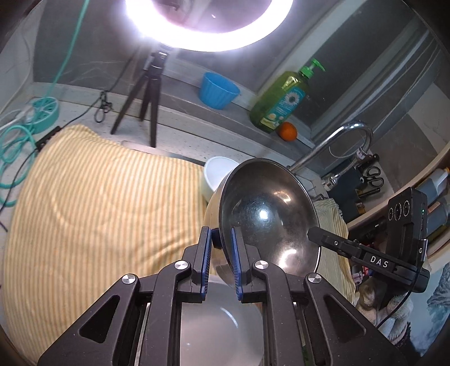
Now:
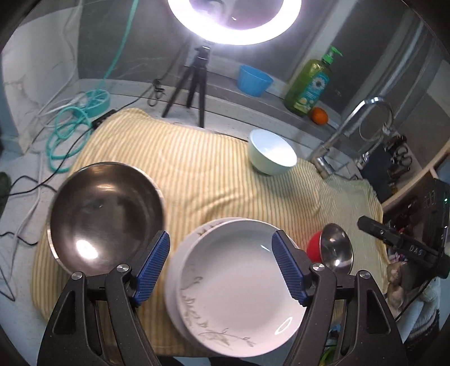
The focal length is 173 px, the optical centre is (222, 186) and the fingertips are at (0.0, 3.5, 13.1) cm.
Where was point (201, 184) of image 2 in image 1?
[146, 230]
